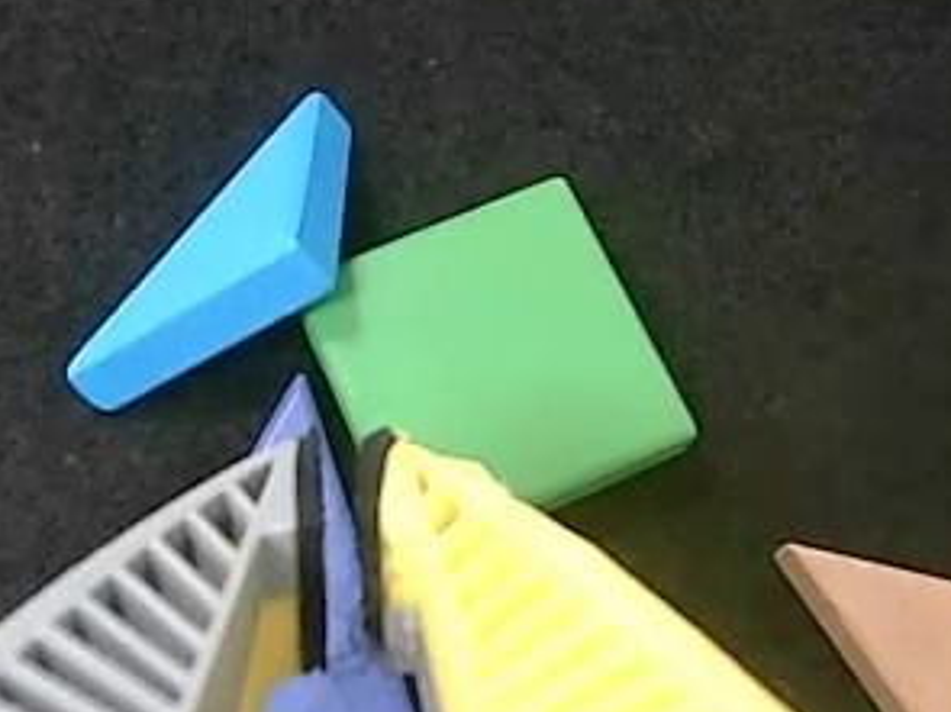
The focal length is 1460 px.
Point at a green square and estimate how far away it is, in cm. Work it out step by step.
Pixel: (481, 336)
Opposite edges: (424, 230), (560, 501)
Apparent size = sqrt((560 - 424)^2 + (501 - 230)^2) = 303 px
True size: about 3.5 cm
Depth = focal length * true size / apparent size = 1460 * 3.5 / 303 = 16.9 cm
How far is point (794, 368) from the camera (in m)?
0.177
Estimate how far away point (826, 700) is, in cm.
16.1
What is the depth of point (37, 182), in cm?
18.7
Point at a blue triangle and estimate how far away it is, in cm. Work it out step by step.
Pixel: (253, 262)
Opposite edges: (134, 399), (346, 160)
Apparent size = sqrt((346 - 134)^2 + (399 - 160)^2) = 319 px
True size: about 3.8 cm
Depth = focal length * true size / apparent size = 1460 * 3.8 / 319 = 17.4 cm
